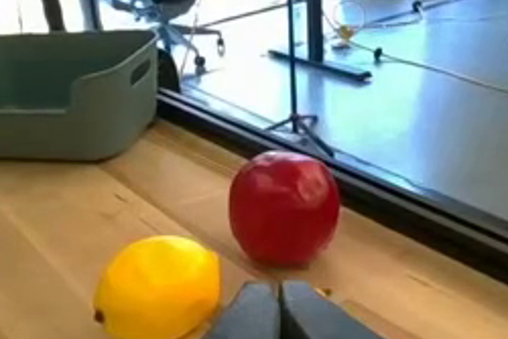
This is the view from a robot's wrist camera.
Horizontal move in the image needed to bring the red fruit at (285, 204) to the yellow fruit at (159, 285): left.
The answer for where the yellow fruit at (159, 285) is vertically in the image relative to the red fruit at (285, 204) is down.
